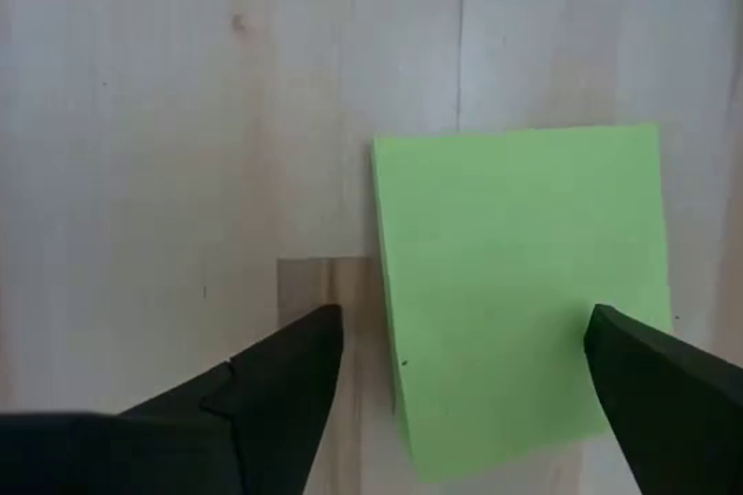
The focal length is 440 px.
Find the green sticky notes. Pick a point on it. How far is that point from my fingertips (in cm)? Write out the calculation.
Where the fingertips would meet: pixel (467, 323), depth ~ 10.9 cm
Green sticky notes: pixel (522, 290), depth ~ 10.7 cm
Forward = object depth - fingertip depth = 10.7 - 10.9 = -0.2 cm
Right of the fingertips ~ 1.3 cm
Down from the fingertips ~ -0.8 cm
Distance = sqrt(forward**2 + right**2 + down**2) = sqrt((-0.2)**2 + 1.3**2 + (-0.8)**2) = 1.5 cm
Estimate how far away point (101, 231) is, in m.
0.087
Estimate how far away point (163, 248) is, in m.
0.091
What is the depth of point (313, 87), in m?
0.095
